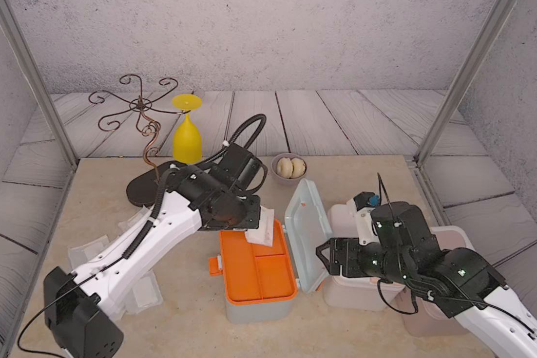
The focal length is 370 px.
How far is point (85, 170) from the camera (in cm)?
121.8
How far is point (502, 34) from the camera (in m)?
0.907
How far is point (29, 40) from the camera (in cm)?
95.2
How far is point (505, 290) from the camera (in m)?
0.460
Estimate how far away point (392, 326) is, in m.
0.875
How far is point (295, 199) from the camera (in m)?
0.871
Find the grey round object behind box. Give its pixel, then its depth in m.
(287, 168), 1.126 m
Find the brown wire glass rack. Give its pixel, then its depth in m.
(146, 185), 1.150 m
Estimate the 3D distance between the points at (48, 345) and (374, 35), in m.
1.103
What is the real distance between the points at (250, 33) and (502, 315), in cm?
79.8
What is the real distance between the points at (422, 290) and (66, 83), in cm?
101.0
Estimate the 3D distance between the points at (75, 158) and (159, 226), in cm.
87.6
